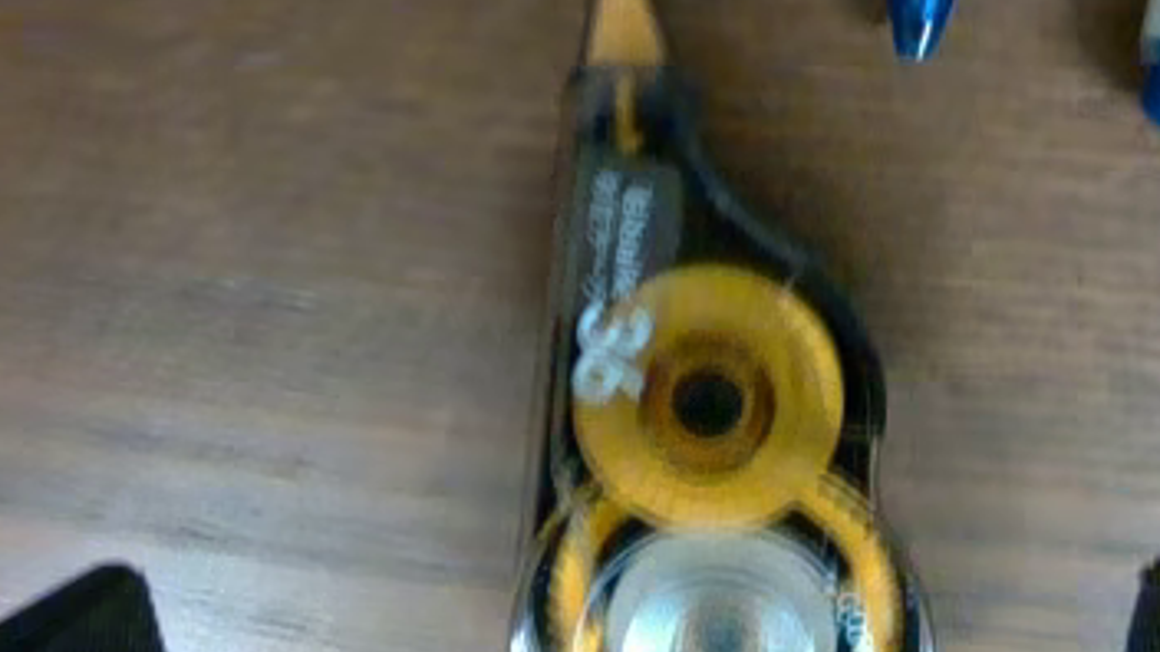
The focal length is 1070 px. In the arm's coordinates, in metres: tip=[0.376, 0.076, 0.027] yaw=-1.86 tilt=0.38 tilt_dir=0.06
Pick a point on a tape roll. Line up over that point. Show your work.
Tape roll: at (710, 413)
Going straight down, the gripper lands at: (674, 528)
Error right in the image ≈ 0.004 m
Error up in the image ≈ 0.013 m
Image right, in the arm's axes = (cos(yaw), sin(yaw)) = (cos(-1.86), sin(-1.86)) = (-0.285, -0.958)
Image up, in the arm's axes = (-sin(yaw), cos(yaw)) = (0.958, -0.285)
Move = error right · image right + error up · image up = 0.004 · (-0.285, -0.958) + 0.013 · (0.958, -0.285) = (0.011, -0.008) m
Goal = tip + move = (0.376, 0.076) + (0.011, -0.008) = (0.387, 0.068) m
Length of the move = √(0.011² + (-0.008)²) = 0.014 m
Lined up already (within 0.02 m)? 0.014 < 0.02, so yes
